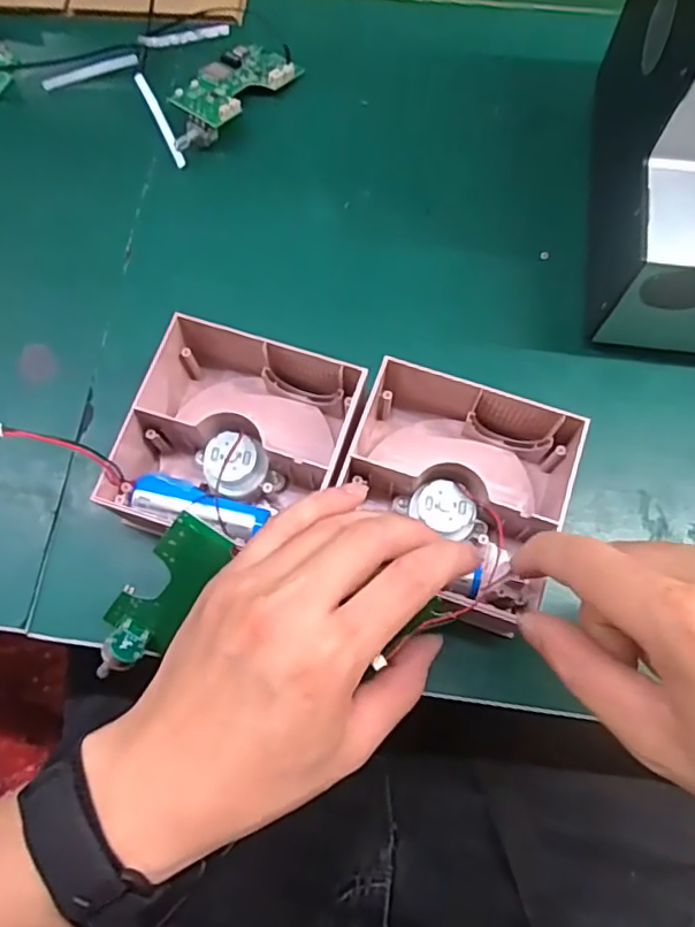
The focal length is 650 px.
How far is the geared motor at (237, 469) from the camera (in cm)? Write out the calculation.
Edges: (234, 431), (234, 499)
Physical size: about 3.3 cm
Size in pixels = 499 - 431 = 68 px
Depth = focal length * physical size / size in pixels = 650 * 3.3 / 68 = 31.5 cm
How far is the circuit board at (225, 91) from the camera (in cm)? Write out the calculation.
Edges: (176, 139), (289, 52)
Physical size: about 8.8 cm
Size in pixels = sqrt((289 - 176)^2 + (139 - 52)^2) = 143 px
Depth = focal length * physical size / size in pixels = 650 * 8.8 / 143 = 40.0 cm
